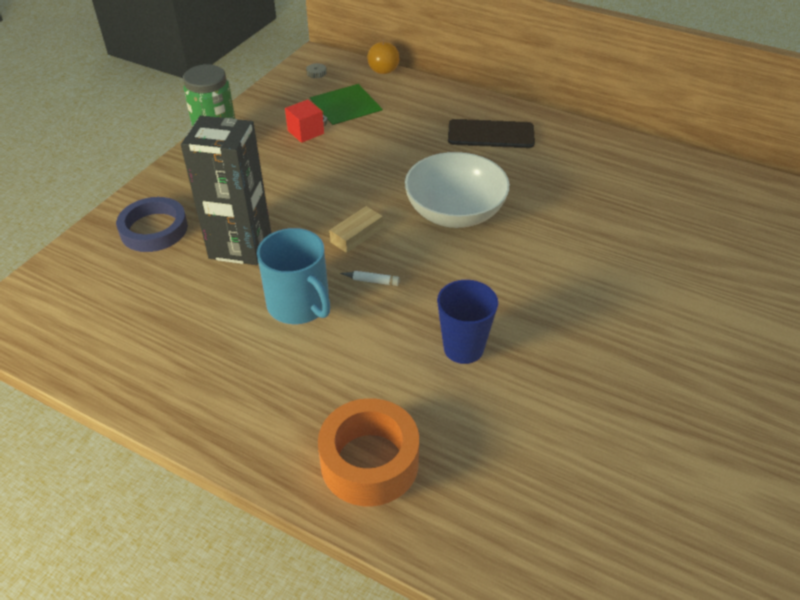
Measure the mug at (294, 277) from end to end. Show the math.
Actual size ≈ 12.8 cm
Edge pixels: (287, 229), (302, 323)
Apparent size = √((302 - 287)² + (323 - 229)²) = 95 px
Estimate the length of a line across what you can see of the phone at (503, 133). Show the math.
Actual size ≈ 14.8 cm
Edge pixels: (448, 131), (534, 135)
Apparent size = √((534 - 448)² + (135 - 131)²) = 86 px
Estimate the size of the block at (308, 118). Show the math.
Actual size ≈ 6.5 cm
Edge pixels: (287, 127), (322, 114)
Apparent size = √((322 - 287)² + (127 - 114)²) = 37 px
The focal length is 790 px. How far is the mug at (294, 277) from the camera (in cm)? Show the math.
Distance = focal length × actual size / apparent size = 790 × 12.8 / 95 = 106.4 cm
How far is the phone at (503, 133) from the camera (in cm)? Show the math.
Distance = focal length × actual size / apparent size = 790 × 14.8 / 86 = 136.0 cm
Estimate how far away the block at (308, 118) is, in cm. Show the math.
Distance = focal length × actual size / apparent size = 790 × 6.5 / 37 = 138.8 cm
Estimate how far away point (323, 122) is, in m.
1.387
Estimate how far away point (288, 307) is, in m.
1.040
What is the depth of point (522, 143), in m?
1.339
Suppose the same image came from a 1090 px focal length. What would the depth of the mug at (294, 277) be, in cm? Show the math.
Distance = focal length × actual size / apparent size = 1090 × 12.8 / 95 = 146.9 cm
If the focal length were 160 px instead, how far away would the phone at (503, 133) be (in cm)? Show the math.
Distance = focal length × actual size / apparent size = 160 × 14.8 / 86 = 27.5 cm
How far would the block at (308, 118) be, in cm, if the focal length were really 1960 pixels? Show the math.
Distance = focal length × actual size / apparent size = 1960 × 6.5 / 37 = 344.3 cm
